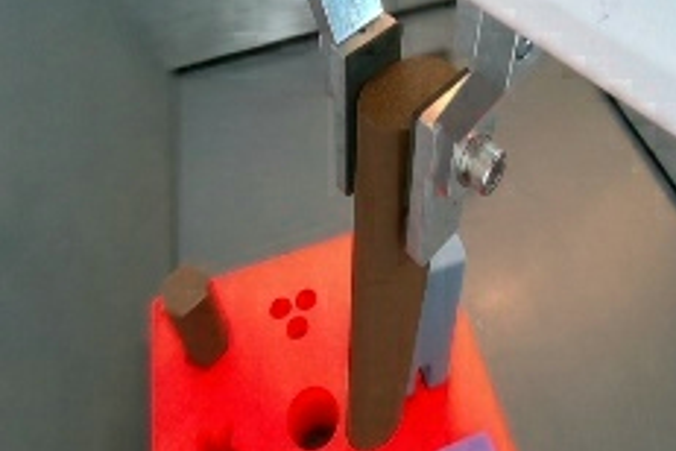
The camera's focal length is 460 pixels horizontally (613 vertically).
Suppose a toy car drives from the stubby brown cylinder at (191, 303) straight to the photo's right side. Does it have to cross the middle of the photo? yes
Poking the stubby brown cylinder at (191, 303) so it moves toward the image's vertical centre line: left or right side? left
